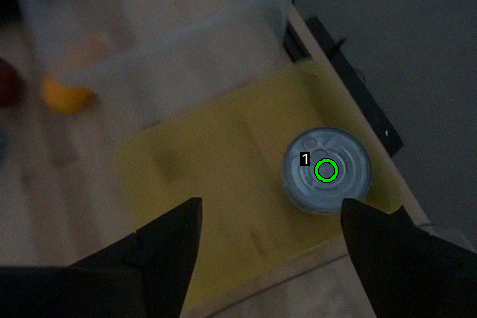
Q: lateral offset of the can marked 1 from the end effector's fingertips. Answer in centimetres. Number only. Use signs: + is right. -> 7.0
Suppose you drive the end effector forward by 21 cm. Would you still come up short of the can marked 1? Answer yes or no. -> No.
